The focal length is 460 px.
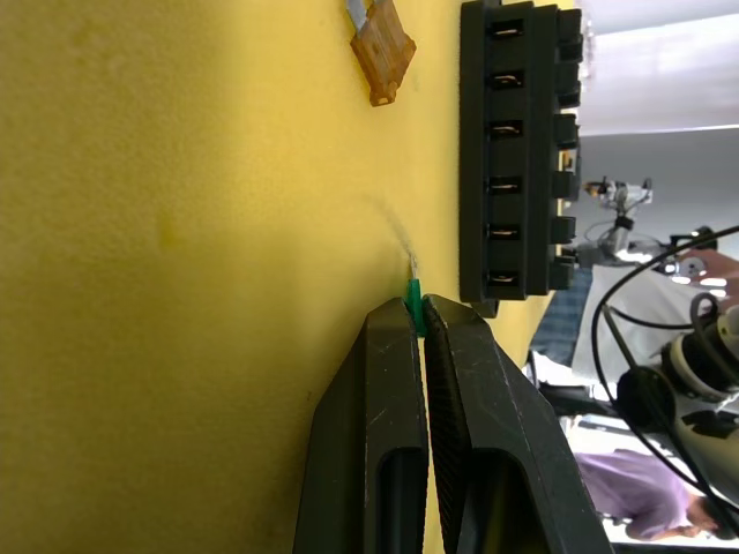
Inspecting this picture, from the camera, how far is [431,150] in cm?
12.6

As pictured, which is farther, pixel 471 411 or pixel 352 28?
pixel 352 28

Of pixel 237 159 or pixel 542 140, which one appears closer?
pixel 237 159

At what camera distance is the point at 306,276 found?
77mm

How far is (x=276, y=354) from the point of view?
7.1cm

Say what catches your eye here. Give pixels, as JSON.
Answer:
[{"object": "green fuse", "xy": [412, 313]}]

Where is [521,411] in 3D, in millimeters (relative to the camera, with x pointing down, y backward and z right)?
(20, -63, 21)

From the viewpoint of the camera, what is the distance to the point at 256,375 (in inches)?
2.66

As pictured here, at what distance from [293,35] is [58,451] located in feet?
0.22

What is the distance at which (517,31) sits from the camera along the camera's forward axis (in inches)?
5.63

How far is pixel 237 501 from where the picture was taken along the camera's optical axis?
65mm

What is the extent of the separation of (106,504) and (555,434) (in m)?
0.06

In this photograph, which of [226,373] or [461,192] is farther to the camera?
[461,192]

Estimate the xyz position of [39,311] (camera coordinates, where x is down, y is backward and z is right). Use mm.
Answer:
(4, -45, -33)

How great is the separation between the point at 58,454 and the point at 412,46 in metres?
0.10

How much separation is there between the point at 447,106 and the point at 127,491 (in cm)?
12.4

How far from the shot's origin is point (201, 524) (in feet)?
0.20

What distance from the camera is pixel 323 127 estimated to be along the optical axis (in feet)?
0.27
